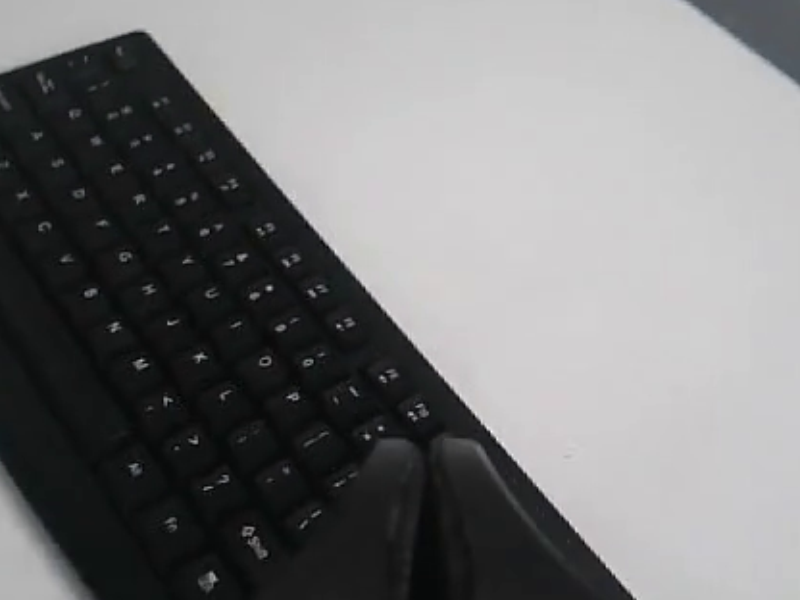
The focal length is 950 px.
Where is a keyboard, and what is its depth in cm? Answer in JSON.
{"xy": [179, 375], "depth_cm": 34.5}
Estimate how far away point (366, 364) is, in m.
0.362
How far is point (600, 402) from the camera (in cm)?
40.4
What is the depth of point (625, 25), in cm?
57.2
